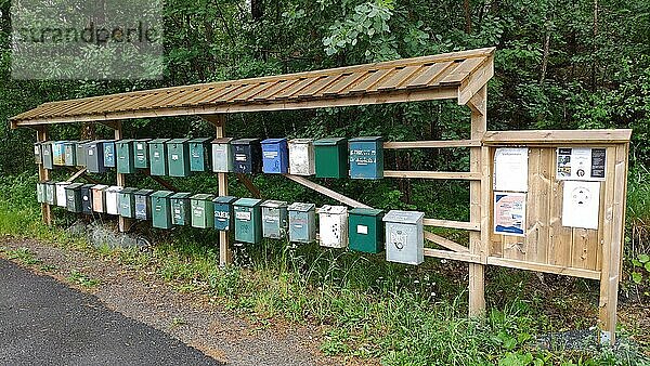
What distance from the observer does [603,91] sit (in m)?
8.62

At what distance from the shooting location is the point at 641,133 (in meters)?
8.37

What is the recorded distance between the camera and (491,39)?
6344 mm

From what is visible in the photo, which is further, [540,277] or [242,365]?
[540,277]

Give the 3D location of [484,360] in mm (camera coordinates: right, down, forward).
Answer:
(1045, 1158, 3465)

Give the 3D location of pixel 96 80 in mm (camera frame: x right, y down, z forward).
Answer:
(-4179, -1876, 9711)

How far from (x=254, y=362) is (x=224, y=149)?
235 centimetres

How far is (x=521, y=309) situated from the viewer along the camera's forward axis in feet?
14.1

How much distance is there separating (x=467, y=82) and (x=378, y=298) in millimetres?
2043

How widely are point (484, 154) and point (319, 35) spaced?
15.3 ft

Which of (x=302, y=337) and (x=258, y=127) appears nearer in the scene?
(x=302, y=337)

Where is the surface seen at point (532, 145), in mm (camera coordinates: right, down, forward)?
(1438, -259, 3672)

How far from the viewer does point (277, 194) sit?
8.09 meters

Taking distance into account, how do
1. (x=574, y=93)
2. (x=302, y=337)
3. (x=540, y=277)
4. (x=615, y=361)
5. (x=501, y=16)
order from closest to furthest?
1. (x=615, y=361)
2. (x=302, y=337)
3. (x=540, y=277)
4. (x=501, y=16)
5. (x=574, y=93)

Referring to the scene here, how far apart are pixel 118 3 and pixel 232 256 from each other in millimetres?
6593

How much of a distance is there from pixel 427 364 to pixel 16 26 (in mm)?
10407

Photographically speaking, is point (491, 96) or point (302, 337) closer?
point (302, 337)

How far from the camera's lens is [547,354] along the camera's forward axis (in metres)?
3.42

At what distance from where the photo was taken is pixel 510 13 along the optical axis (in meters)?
7.29

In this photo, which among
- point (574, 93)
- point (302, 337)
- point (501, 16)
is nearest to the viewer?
point (302, 337)

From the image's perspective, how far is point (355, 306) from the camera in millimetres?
4414

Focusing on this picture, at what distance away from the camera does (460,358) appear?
341 cm

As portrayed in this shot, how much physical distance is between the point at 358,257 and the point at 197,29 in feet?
20.1
